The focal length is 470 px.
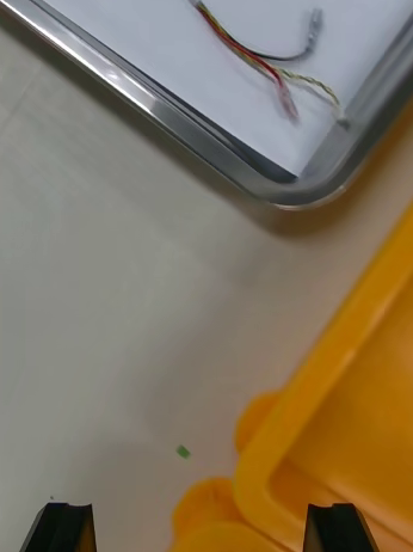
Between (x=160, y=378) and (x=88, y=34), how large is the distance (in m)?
0.20

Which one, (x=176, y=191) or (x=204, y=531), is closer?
(x=204, y=531)

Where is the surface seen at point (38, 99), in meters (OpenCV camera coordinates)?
(-0.095, -0.100, 0.269)

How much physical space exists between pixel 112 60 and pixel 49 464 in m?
0.24

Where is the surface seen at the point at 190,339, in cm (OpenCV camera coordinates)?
(-0.9, 3.7, 27.3)

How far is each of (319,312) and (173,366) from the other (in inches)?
3.56

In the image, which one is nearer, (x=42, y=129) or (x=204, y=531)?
(x=204, y=531)

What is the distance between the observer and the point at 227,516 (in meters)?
0.22

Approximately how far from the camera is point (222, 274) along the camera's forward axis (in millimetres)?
274

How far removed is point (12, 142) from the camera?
26.8 cm

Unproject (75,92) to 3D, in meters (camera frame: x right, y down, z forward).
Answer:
(-0.075, -0.104, 0.270)

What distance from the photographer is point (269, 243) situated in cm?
27.5

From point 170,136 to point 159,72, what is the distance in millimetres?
42

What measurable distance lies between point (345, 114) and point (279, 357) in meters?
0.15

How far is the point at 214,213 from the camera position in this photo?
10.76 inches

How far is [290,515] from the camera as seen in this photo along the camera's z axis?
21.2 centimetres

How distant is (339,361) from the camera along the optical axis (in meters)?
0.21

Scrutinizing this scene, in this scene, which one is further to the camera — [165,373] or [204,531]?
[165,373]

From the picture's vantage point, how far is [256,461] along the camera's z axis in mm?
212

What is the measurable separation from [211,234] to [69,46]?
134mm

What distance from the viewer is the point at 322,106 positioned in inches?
10.85
